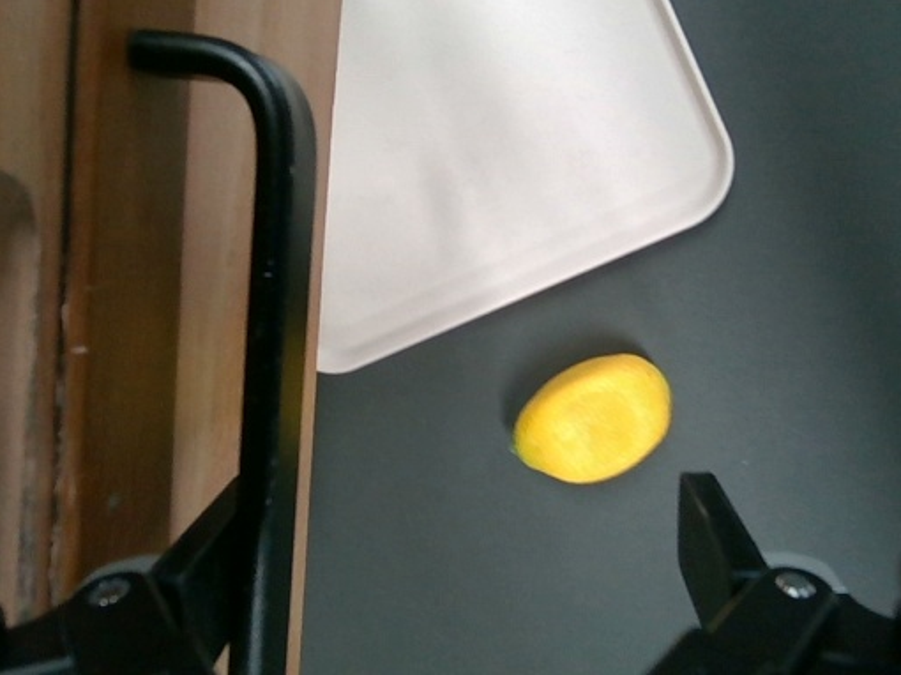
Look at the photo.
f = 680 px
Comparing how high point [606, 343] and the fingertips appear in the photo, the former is higher.
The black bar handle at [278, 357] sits 11.9cm from the camera.
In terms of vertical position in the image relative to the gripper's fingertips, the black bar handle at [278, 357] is further up.
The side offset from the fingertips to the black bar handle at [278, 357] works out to 3.1cm left.
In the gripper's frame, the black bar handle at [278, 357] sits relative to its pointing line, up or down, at 3.9cm up.
